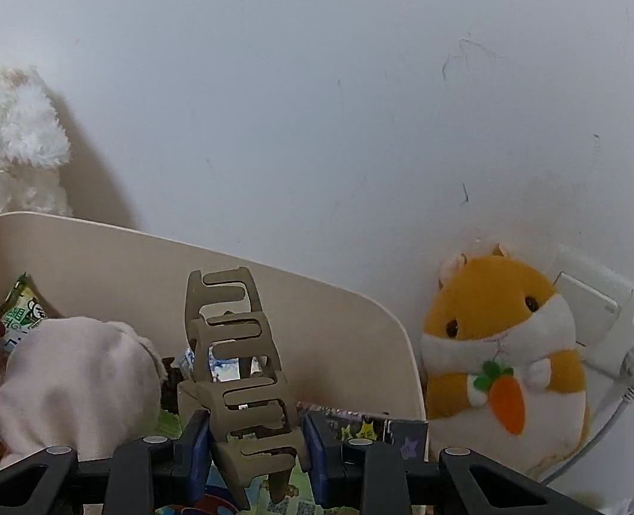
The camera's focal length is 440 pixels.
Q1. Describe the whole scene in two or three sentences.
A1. A gripper holds a brownish claw-shaped hair clip over a beige bin filled with assorted items, including a soft pale object and colorful packaging. To the right, a plush animal rests against a wall beside an electrical fitting with a cable. Something white and fluffy is partly visible at the upper left.

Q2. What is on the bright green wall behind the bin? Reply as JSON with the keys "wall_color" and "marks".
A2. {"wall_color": "white, not bright green", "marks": "a few dark scuffs and scratches"}

Q3. From where the camera stands, is the wall socket at [614, 332] or the point at [288, 35] closer?
A3. point at [288, 35]

Q4. So how far away from us is the point at [388, 91] in this picture in inches? No need to be exact.
A4. 11

Q5. Measure how far the orange hamster plush at [501, 367] and the wall socket at [614, 332] are from each other. In inches, please. No need to be exact.
A5. 6

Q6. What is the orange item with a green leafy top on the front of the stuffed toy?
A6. A plush carrot

